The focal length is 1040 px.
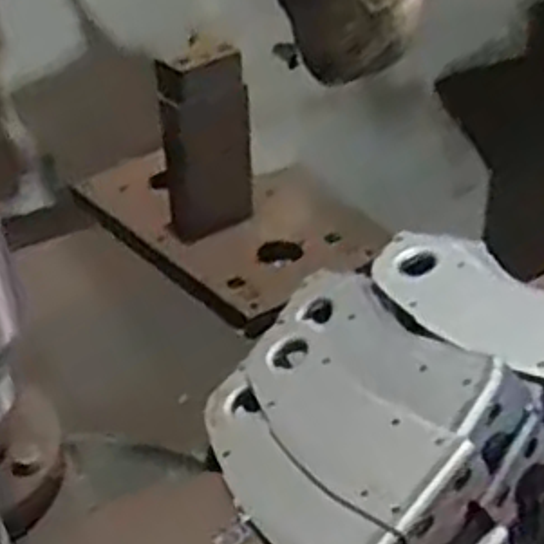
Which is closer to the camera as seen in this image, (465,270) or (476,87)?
(465,270)

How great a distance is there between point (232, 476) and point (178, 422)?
217mm

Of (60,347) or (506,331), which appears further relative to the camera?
(60,347)

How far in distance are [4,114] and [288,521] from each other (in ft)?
2.841

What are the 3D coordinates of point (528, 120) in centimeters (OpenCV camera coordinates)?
(37.1, -21.7, 159.8)

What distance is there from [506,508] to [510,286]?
13.4 cm

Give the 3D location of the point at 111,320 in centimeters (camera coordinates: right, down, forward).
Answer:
(-13.9, 4.2, 89.1)

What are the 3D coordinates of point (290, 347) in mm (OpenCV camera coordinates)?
(11, 47, 644)

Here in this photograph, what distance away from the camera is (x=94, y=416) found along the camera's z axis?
33.32 inches

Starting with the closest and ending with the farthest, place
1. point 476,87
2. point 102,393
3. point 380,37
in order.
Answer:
point 380,37 → point 102,393 → point 476,87

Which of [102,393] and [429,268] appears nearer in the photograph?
[429,268]

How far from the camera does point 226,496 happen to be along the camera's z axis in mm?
578

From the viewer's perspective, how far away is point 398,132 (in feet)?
5.758

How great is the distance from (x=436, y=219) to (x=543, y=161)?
0.259 meters

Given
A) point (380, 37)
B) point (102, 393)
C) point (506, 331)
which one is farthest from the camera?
point (102, 393)

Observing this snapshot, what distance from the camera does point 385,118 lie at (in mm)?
1744

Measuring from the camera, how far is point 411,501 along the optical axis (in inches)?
20.76

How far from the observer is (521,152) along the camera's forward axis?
1641 mm

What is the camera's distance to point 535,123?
1.585 metres

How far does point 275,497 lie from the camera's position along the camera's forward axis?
0.564 meters

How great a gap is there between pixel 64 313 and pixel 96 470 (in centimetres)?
32.4

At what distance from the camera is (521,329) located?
0.607m

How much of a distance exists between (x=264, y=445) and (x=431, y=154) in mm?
1241
